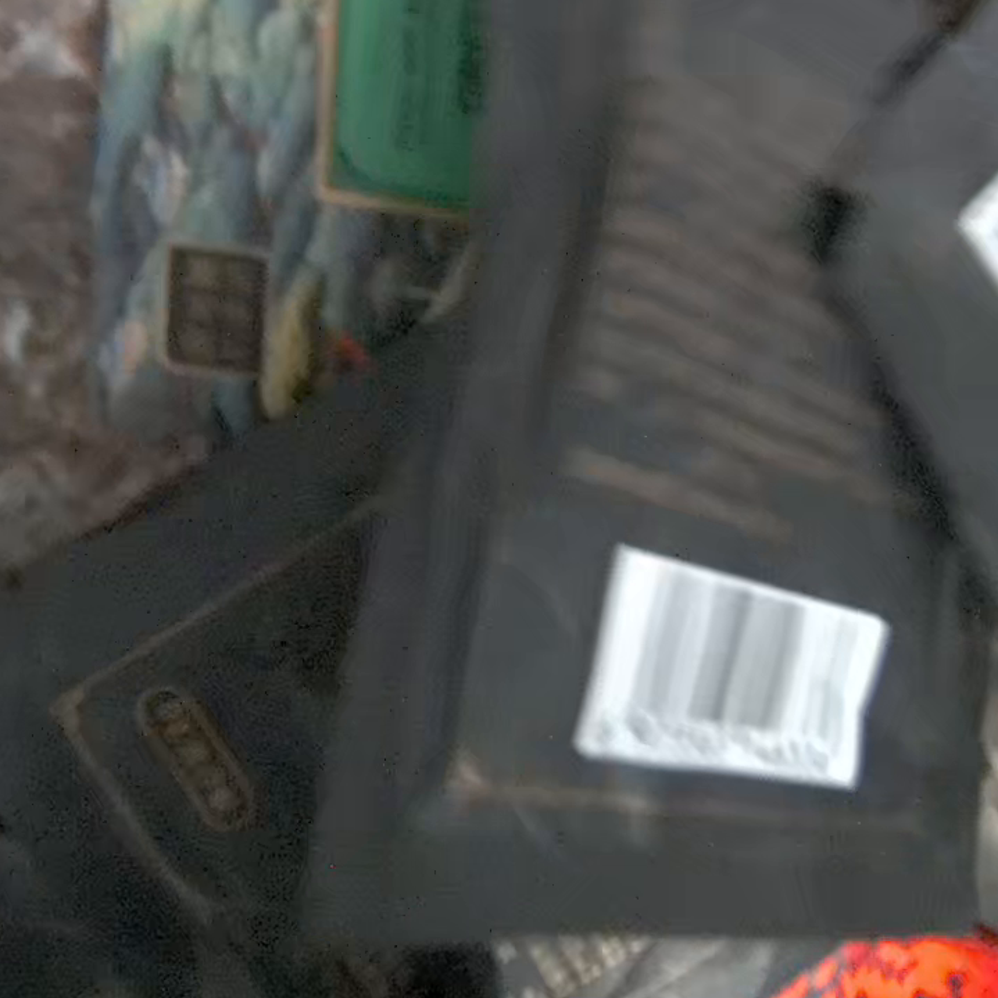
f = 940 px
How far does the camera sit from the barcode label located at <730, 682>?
9 centimetres
